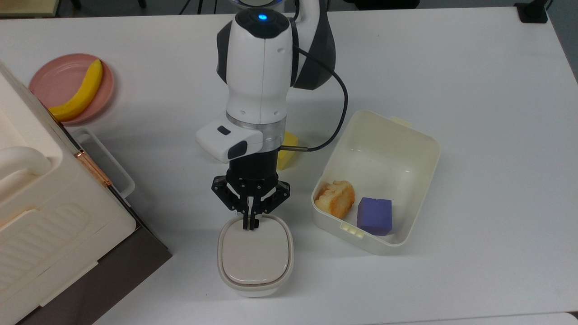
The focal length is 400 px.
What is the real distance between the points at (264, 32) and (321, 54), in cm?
12.9
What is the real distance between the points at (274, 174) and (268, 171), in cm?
2.9
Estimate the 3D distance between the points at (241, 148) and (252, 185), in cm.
11.3
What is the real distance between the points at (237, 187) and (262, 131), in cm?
13.5
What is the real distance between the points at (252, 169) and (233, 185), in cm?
6.8
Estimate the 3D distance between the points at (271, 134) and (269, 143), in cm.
1.5
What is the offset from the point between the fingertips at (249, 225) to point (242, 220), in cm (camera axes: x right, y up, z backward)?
-0.9, 1.2, 1.7
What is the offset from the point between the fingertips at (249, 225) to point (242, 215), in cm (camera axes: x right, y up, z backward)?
-0.9, 2.0, 2.2
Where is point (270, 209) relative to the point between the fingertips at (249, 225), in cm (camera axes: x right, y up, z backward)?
3.9, 3.3, 3.9
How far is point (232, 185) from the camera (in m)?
0.65
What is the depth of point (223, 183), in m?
0.65
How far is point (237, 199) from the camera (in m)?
0.68
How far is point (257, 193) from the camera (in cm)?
64.5
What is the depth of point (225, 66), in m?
0.56
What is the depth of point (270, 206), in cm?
66.9
